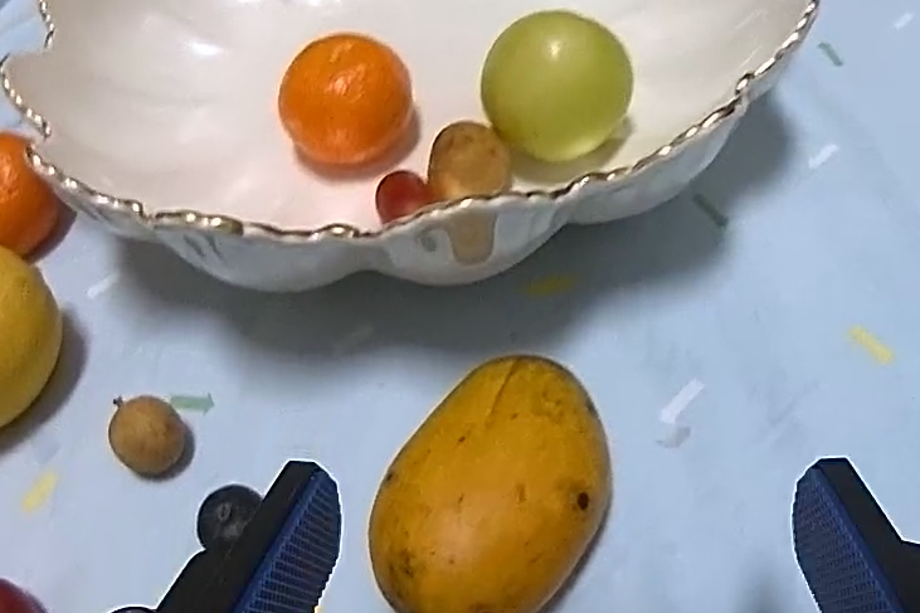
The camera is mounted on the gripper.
> Looking at the picture, what's the actual width of the mango? Use centimetres. No need to be exact. Return JSON.
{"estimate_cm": 5}
> Which of these two is further from the camera: the clothed table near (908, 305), the mango? Return JSON.
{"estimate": "clothed table"}
> Which one is more in the foreground, the green fruit or the white scalloped bowl? Return JSON.
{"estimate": "green fruit"}
